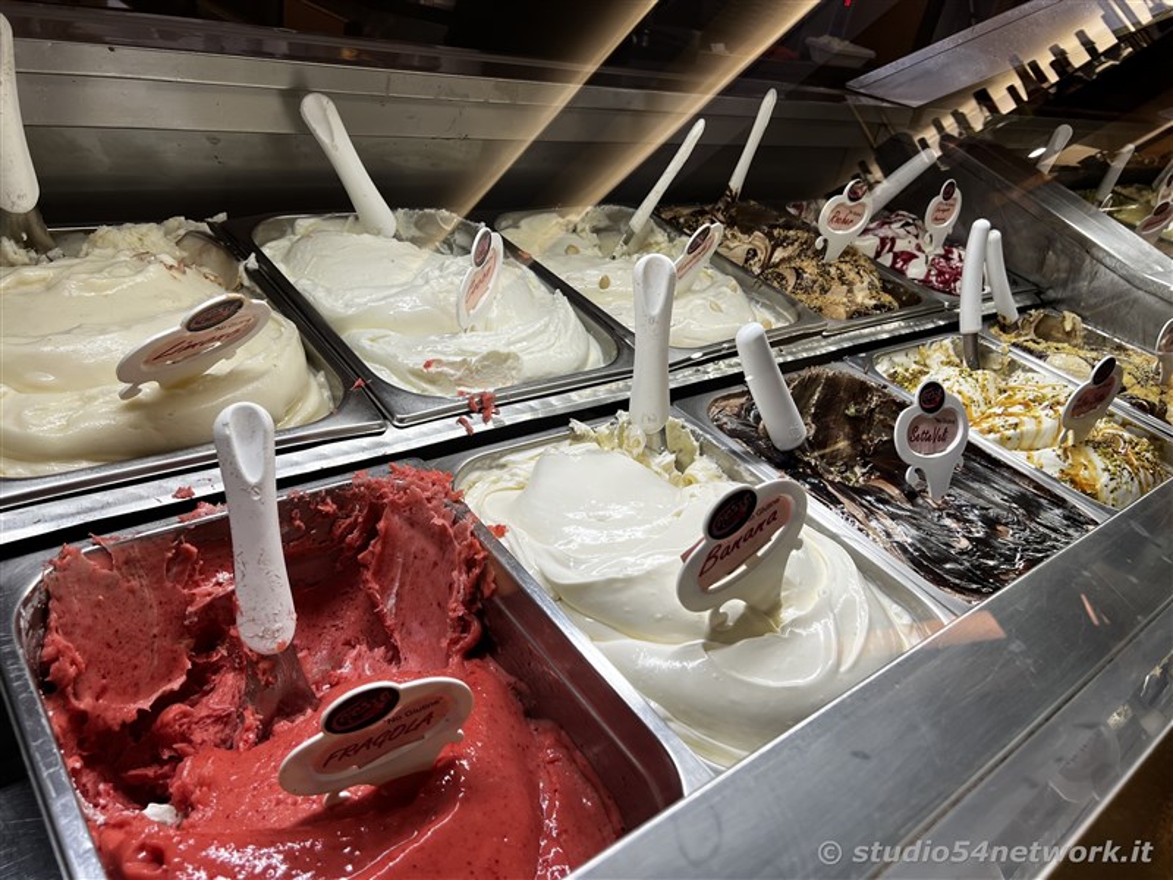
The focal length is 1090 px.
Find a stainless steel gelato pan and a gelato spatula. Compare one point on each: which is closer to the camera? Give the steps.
Stainless steel gelato pan: at (637, 568), depth ≈ 63.9 cm
Gelato spatula: at (260, 565), depth ≈ 52.2 cm
Comparison: 52.2 < 63.9
Closer to the camera: gelato spatula
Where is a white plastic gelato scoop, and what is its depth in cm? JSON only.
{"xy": [651, 342], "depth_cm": 72.8}
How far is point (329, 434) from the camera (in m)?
0.690
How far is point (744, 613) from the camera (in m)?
0.620
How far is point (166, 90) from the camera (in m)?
0.791
